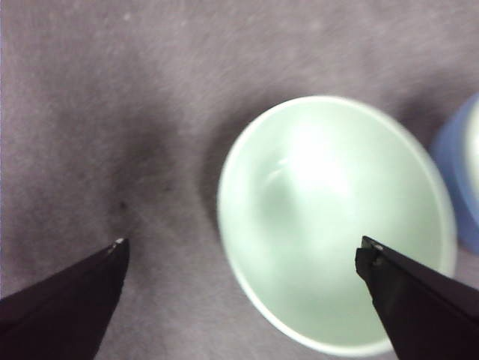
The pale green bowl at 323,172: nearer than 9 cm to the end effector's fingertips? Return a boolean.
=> False
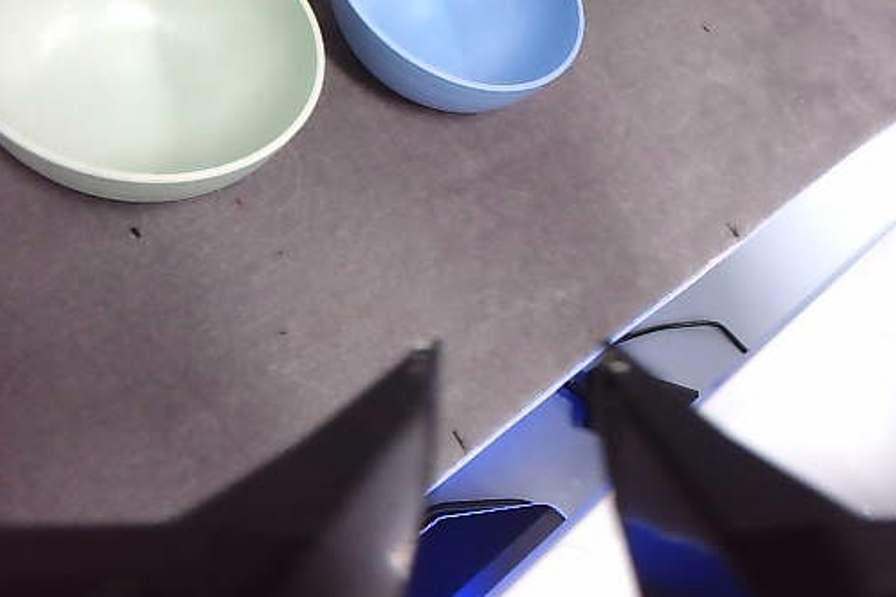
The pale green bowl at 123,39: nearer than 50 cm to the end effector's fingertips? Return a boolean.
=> True
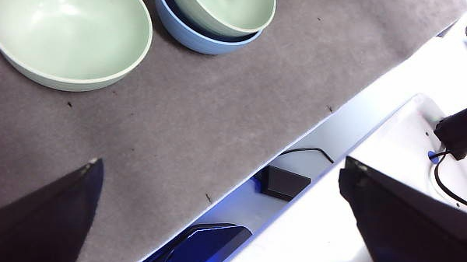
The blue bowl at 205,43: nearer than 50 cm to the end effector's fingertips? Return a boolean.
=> True
